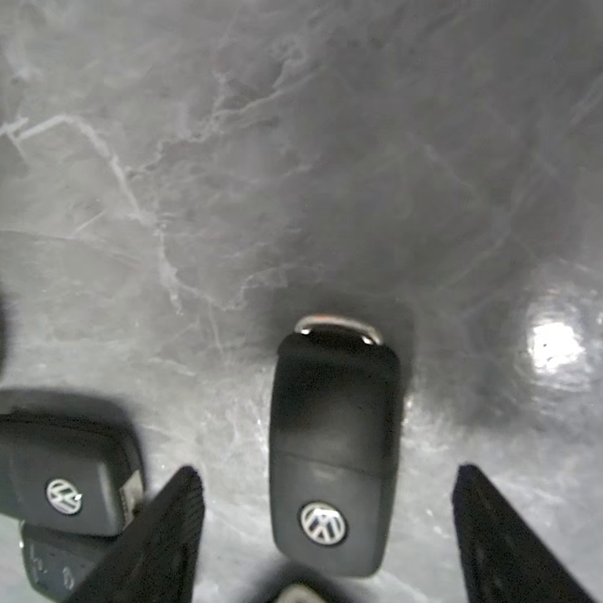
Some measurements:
Suppose a calibration error shifted a marker from the black badged fob @ x=336, y=408 to the black car key @ x=57, y=473. In which direction is the shift, right or left?
Answer:
left
If a robot correctly reported which side of the black badged fob @ x=336, y=408 the black car key @ x=57, y=473 is on, what did it report, right or left?
Answer:
left
